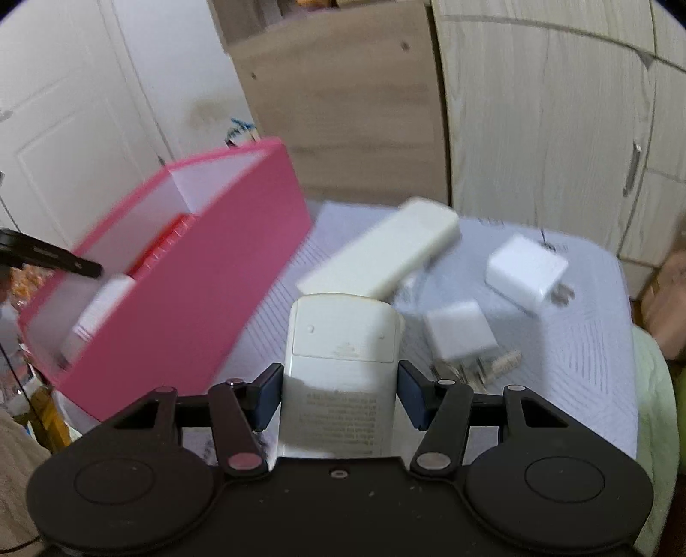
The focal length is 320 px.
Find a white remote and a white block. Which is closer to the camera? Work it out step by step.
White remote: at (344, 341), depth ≈ 12.4 cm
White block: at (458, 329), depth ≈ 19.9 cm
Comparison: 12.4 < 19.9
Closer: white remote
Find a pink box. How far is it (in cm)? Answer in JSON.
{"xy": [177, 325], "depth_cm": 19.9}
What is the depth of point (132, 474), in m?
0.045
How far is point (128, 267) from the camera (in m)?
0.337
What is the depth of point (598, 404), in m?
0.151
